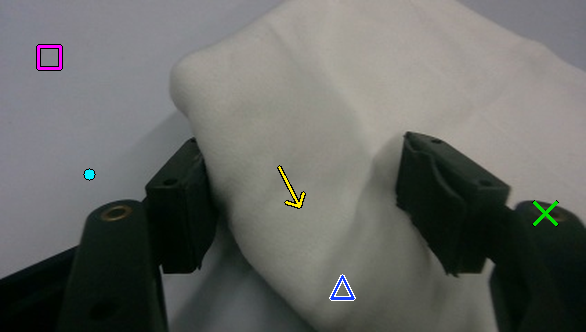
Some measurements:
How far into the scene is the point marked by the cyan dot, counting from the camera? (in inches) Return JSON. {"answer_in": 4}
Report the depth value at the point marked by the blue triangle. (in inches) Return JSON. {"answer_in": 3}
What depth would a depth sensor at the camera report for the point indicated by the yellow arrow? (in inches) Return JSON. {"answer_in": 3}
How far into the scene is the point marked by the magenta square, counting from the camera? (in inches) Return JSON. {"answer_in": 5}
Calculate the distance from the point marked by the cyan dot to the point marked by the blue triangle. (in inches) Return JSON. {"answer_in": 3}
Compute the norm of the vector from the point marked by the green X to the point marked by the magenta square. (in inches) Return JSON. {"answer_in": 7}
